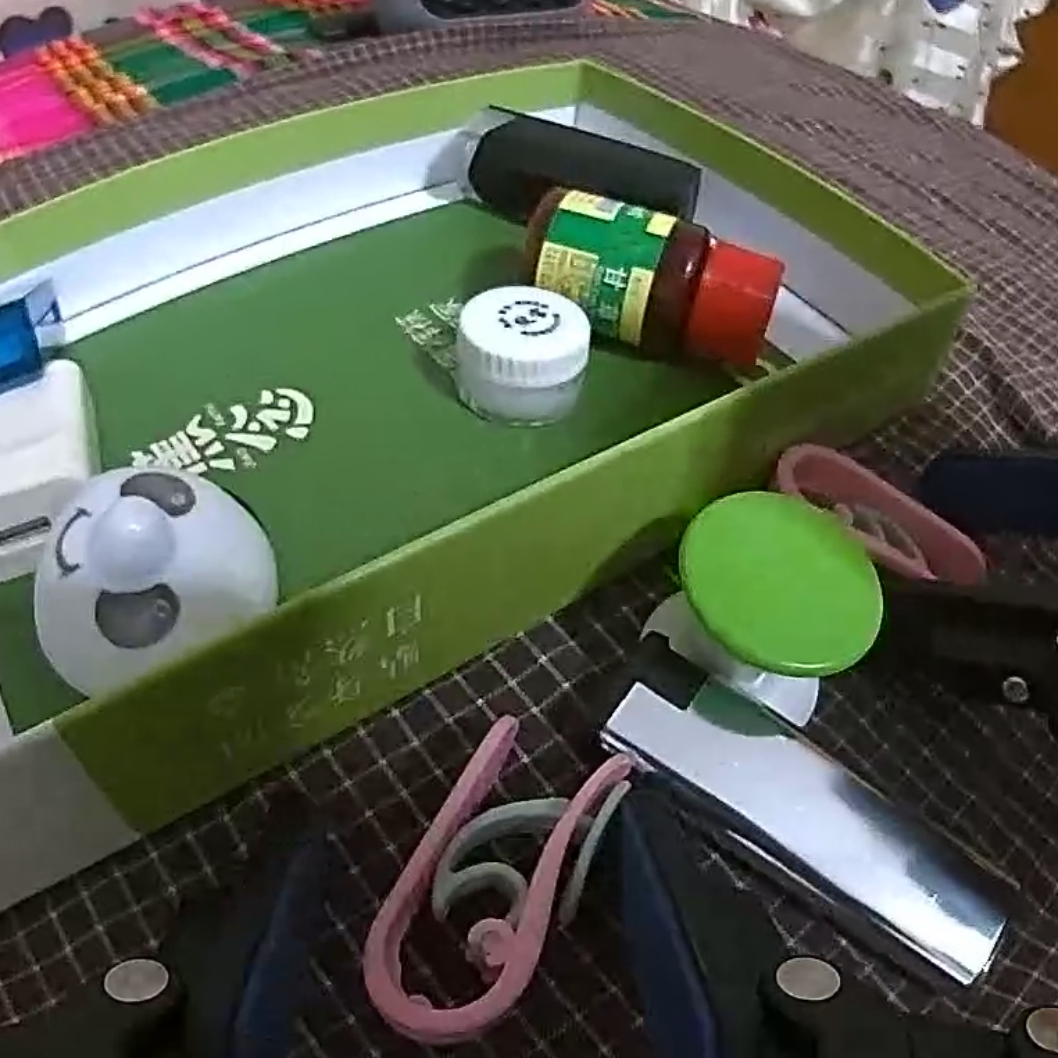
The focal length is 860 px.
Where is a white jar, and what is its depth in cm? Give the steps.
Pixel: (518, 347)
Edge pixels: (454, 346), (587, 363)
Size in the image = sqrt((587 - 454)^2 + (363 - 346)^2) = 134 px
Actual size: about 2.6 cm
Depth = focal length * actual size / size in the image = 860 * 2.6 / 134 = 16.7 cm
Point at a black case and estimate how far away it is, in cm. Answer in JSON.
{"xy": [578, 167], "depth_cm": 19.8}
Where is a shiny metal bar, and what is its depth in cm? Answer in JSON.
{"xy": [814, 833], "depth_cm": 11.7}
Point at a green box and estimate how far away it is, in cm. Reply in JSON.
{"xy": [508, 611], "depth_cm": 13.4}
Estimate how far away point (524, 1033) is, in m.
0.108
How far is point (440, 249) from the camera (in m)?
0.212
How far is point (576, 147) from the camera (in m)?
0.200
